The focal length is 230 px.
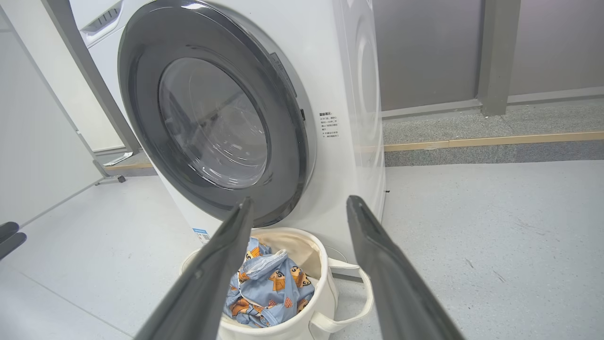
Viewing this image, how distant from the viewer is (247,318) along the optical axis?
451 millimetres

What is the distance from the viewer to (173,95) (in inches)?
21.28

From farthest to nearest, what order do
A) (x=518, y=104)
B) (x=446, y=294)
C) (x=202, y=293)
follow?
1. (x=518, y=104)
2. (x=446, y=294)
3. (x=202, y=293)

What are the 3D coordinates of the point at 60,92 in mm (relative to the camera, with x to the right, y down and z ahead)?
(-1911, -623, 1783)

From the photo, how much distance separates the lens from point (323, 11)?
323 millimetres

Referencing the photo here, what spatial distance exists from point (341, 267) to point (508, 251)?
47.4cm

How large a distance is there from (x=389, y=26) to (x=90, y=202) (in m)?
2.161

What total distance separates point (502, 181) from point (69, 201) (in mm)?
2672

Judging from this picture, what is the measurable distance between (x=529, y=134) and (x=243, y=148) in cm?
103.9

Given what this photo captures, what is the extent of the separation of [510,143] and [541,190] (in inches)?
8.24

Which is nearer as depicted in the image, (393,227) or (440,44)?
(393,227)

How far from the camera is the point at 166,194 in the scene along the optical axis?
143.5 cm

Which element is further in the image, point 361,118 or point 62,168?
point 62,168

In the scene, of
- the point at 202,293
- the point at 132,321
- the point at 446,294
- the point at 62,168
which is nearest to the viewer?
the point at 202,293

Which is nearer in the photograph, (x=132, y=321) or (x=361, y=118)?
(x=361, y=118)

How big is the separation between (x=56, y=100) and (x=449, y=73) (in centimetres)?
255.5

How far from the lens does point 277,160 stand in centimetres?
45.0

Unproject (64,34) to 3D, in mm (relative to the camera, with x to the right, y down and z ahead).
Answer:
(-1681, -976, 1574)

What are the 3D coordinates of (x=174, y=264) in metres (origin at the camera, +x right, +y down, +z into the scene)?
(-0.474, 0.362, 0.881)

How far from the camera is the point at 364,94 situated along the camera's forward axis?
1.628 ft

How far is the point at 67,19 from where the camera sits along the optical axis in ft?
5.120

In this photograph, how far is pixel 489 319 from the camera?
1.531 feet

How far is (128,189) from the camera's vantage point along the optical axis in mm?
1657
